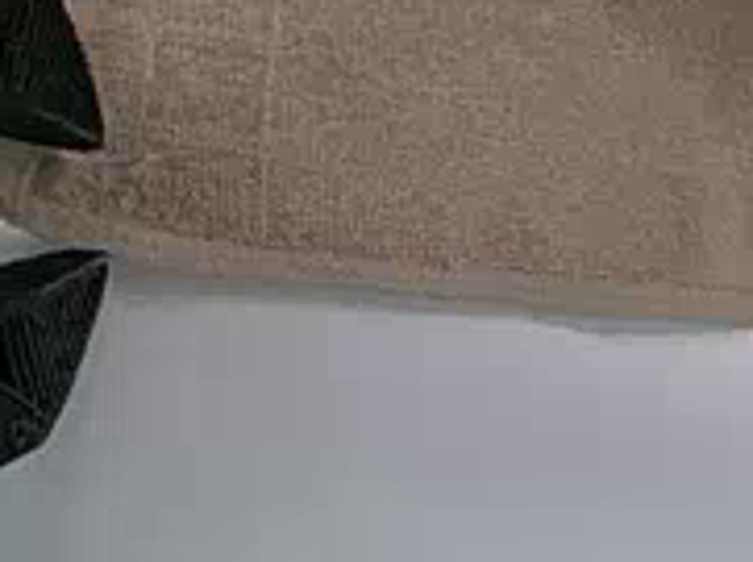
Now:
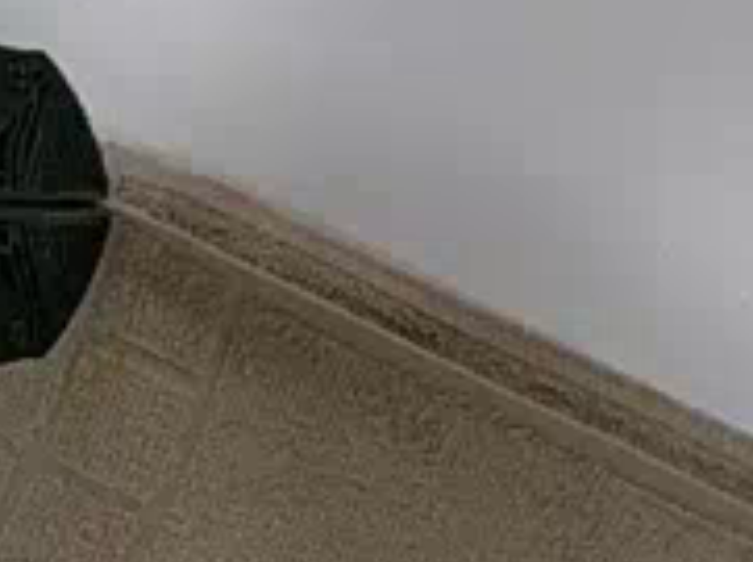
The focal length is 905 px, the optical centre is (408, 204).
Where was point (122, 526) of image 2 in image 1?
out of view
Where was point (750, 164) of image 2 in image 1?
out of view
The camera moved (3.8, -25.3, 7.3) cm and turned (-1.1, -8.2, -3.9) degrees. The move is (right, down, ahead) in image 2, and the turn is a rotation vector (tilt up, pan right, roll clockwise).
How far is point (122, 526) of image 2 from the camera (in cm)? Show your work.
Match in image 1: out of view, so can't triangulate
Estimated depth ≈ 21.1 cm
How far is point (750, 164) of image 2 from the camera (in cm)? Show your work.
Match in image 1: out of view, so can't triangulate
Estimated depth ≈ 30.5 cm
